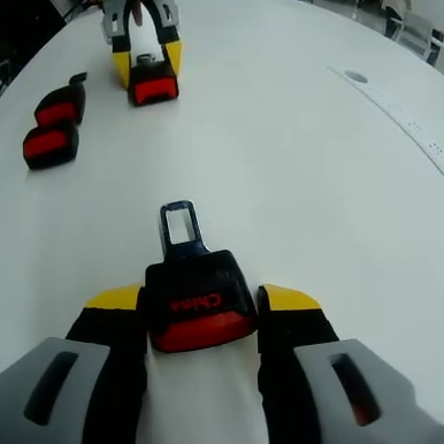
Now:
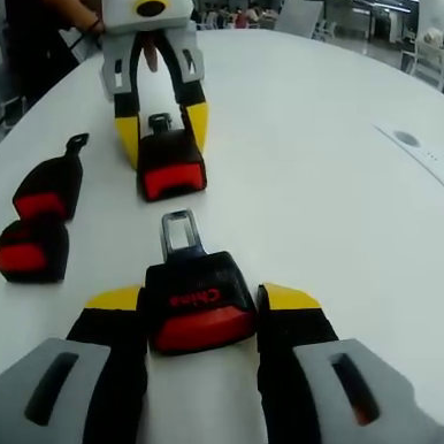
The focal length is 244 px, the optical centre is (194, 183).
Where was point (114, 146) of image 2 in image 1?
[110, 77]
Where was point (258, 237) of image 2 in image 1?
[217, 124]
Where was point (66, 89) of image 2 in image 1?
[58, 44]
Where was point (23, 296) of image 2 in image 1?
[41, 178]
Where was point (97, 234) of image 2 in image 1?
[99, 130]
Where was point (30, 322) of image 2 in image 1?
[47, 193]
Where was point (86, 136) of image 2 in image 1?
[85, 74]
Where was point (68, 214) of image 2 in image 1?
[77, 118]
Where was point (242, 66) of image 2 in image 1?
[219, 18]
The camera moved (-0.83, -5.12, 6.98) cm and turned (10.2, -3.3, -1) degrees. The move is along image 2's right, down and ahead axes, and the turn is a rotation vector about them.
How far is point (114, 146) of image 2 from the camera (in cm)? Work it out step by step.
In image 1: (110, 77)
Lens distortion: too large to triangulate
Estimated depth ≈ 27.2 cm
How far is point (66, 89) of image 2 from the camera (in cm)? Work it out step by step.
In image 1: (58, 44)
Lens distortion: too large to triangulate
Estimated depth ≈ 55.9 cm
